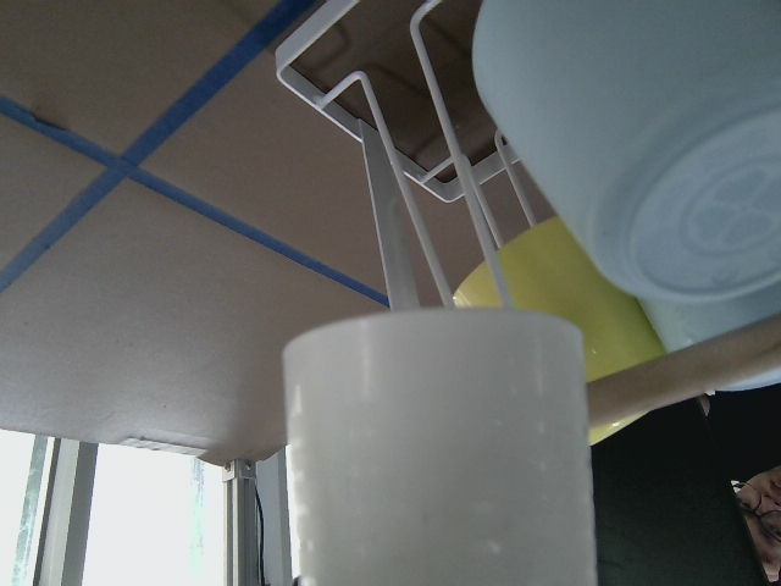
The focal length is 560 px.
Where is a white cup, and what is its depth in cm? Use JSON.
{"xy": [438, 452], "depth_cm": 8.7}
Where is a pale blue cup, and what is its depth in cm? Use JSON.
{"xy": [633, 133], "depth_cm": 10.3}
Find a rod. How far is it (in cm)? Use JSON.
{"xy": [683, 365], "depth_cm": 15.6}
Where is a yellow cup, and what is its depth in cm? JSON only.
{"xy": [550, 282], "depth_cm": 22.5}
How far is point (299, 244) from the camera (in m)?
0.364
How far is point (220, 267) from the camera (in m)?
0.374
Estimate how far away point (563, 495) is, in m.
0.094
